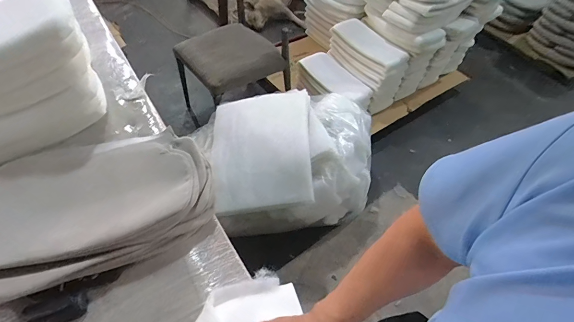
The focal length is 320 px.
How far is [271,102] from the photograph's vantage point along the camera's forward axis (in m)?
1.343

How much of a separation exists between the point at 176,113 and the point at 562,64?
7.851 ft

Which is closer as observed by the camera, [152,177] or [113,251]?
[113,251]

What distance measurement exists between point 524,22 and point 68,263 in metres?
2.627

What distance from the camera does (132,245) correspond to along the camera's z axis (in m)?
0.649

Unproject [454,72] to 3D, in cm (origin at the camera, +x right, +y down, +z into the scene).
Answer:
(104.8, -55.5, 201.0)

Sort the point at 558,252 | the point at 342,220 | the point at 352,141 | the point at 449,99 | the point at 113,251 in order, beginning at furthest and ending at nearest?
the point at 449,99
the point at 342,220
the point at 352,141
the point at 113,251
the point at 558,252

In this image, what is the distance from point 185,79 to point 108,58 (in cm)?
87.4

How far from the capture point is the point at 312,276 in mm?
1420

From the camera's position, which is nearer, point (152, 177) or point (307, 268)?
point (152, 177)

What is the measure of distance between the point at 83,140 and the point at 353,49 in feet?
4.618

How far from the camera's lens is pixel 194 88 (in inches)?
78.17

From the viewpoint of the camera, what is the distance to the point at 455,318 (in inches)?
10.46

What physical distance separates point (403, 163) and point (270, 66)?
0.904 meters

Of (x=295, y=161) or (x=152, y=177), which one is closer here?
(x=152, y=177)

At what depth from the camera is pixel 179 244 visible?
684mm

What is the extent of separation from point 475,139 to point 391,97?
0.689 m

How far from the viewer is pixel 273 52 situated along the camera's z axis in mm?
1667

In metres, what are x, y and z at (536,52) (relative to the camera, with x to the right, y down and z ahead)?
(1.582, -0.687, 2.035)

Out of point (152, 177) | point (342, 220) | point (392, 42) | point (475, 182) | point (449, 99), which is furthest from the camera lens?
point (449, 99)

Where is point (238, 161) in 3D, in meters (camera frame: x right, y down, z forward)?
(-0.190, 0.003, 1.254)

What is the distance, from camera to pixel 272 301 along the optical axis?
1.969 ft

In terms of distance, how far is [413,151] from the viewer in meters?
1.853
